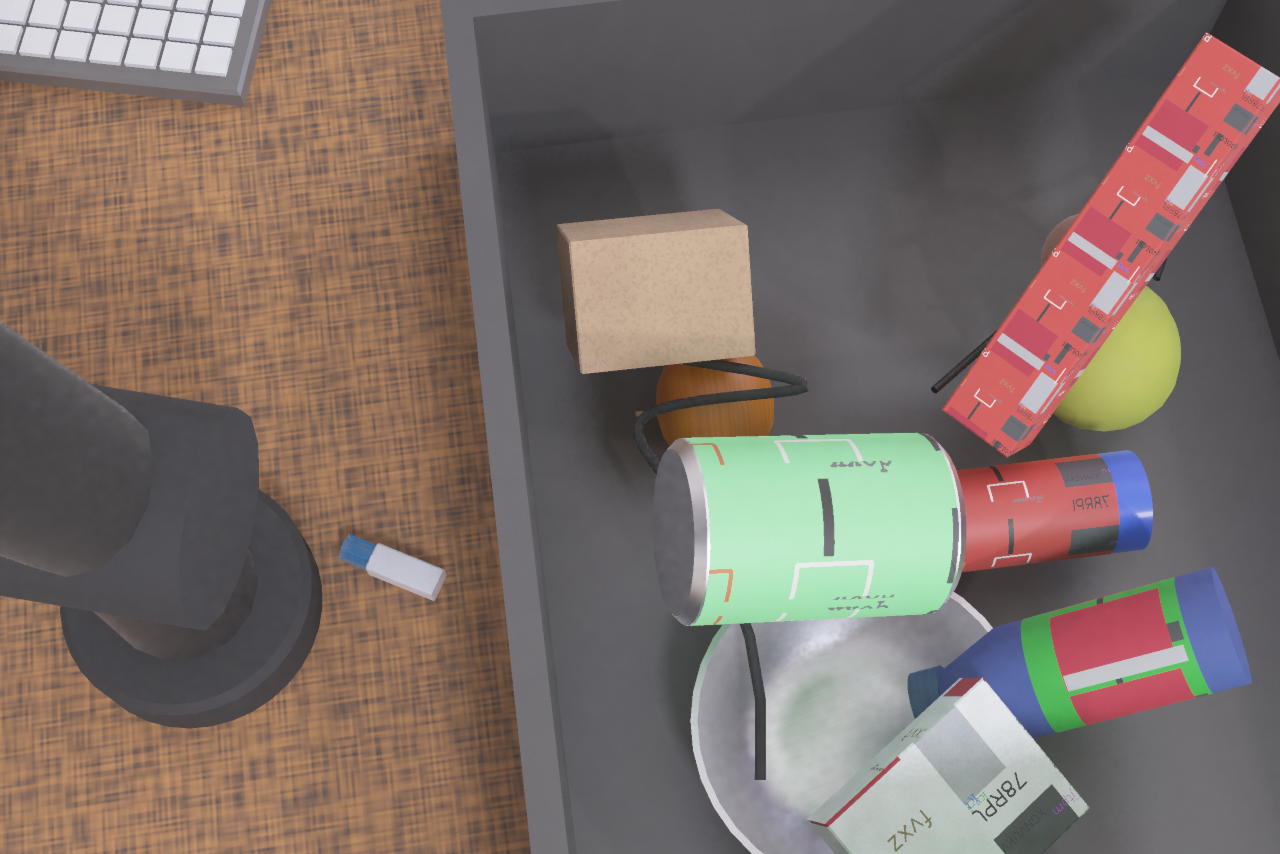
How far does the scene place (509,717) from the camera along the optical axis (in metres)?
0.762

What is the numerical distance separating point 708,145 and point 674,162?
0.067ft

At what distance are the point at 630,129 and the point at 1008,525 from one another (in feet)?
0.978

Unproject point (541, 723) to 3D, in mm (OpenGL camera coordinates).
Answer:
(-38, -114, -640)

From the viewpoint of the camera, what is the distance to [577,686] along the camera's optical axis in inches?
30.09

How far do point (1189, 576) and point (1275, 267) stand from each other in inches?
8.65

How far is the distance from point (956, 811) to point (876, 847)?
0.036m

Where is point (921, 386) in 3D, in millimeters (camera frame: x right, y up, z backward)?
(138, 20, -820)

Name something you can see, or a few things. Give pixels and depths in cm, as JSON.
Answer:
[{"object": "bottle", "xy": [1104, 656], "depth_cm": 66.5}, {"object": "box", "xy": [1115, 244], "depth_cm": 67.4}]

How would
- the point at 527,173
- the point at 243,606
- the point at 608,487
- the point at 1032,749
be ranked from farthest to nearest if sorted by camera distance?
the point at 527,173, the point at 608,487, the point at 243,606, the point at 1032,749

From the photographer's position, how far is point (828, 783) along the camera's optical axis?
743mm

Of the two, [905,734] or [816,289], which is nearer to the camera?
[905,734]

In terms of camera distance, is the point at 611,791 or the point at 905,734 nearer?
the point at 905,734

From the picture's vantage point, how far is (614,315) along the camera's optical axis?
2.389ft

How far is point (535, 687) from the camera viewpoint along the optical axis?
0.645m

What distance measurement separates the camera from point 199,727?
29.81 inches

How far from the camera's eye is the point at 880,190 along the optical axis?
861 mm

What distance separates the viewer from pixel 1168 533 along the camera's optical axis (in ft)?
2.592
